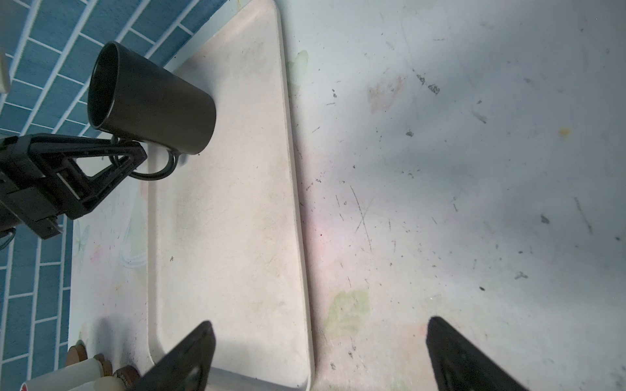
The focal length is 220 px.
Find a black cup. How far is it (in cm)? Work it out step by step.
Position in the image: (144, 105)
Edges: (138, 140), (164, 69)
Size in the image = √((164 - 138)² + (140 - 69)²) = 76 px
Actual size ≈ 7.7 cm
Depth = focal length × actual size / size in the image = 220 × 7.7 / 76 = 22.3 cm
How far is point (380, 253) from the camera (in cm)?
16.6
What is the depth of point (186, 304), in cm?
28.2
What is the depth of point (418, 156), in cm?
15.8
